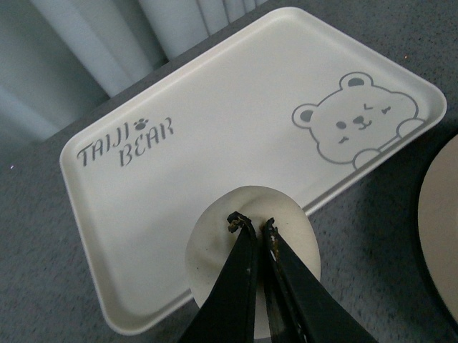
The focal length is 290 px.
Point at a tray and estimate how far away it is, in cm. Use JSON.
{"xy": [291, 108], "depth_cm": 32.4}
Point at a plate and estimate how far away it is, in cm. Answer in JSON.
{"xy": [438, 200], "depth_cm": 19.7}
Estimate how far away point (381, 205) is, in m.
0.24
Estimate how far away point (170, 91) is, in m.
0.39
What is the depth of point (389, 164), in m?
0.26
